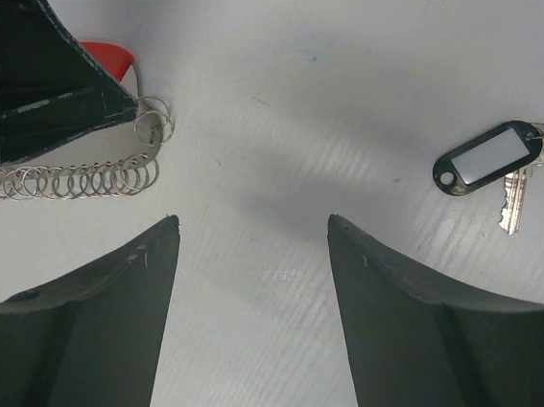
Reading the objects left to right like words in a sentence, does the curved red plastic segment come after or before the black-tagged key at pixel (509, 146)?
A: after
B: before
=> B
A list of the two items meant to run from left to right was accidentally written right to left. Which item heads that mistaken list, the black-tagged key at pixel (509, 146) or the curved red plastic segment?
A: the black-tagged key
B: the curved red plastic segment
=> A
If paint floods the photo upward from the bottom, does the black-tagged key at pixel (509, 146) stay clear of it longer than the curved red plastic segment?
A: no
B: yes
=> A
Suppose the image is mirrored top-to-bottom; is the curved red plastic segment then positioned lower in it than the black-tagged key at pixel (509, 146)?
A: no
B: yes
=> B
